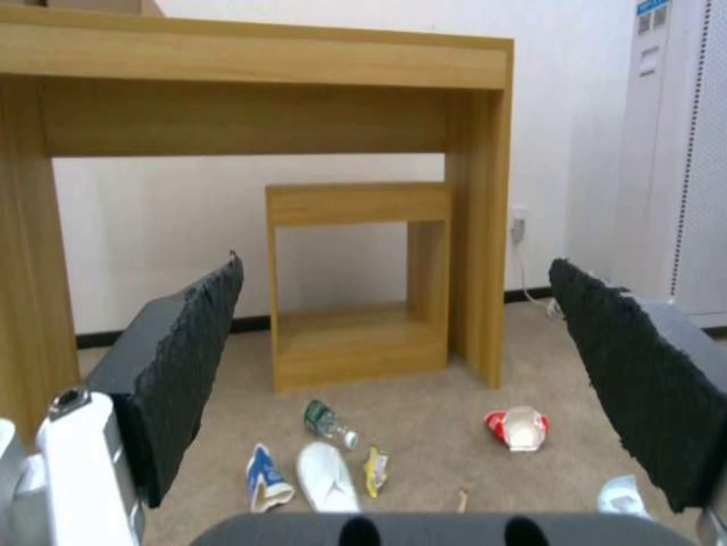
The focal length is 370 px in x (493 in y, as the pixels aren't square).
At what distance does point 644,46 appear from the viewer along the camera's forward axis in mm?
1377

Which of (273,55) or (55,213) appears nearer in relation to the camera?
(273,55)

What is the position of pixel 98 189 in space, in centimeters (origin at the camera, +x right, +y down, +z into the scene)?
(-101.6, -23.4, 137.8)

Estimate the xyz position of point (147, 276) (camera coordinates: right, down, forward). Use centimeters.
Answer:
(-86.9, 1.7, 144.9)

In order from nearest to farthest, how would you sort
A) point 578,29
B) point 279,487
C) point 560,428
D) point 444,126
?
point 279,487 < point 560,428 < point 444,126 < point 578,29

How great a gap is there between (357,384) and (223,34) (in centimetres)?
81.9

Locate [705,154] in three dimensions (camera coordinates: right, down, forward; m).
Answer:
(1.201, -0.306, 1.260)

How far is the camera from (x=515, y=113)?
5.633 ft

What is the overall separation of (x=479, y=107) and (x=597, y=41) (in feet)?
3.598

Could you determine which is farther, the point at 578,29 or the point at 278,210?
the point at 578,29

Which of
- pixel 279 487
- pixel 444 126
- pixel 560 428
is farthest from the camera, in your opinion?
pixel 444 126

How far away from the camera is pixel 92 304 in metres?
1.414

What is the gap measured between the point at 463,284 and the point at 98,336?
4.630ft

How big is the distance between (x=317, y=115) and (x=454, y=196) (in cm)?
52.6

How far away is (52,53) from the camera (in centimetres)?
77.6

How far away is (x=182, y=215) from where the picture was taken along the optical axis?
1.456 metres

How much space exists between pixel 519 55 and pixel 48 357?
1997 mm

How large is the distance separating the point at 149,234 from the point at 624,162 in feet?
6.361

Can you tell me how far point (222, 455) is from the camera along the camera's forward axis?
882 mm

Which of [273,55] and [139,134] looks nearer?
[273,55]

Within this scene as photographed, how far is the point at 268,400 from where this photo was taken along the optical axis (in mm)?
1095

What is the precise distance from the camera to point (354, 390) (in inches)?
44.39

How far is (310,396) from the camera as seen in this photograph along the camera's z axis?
1.106 m
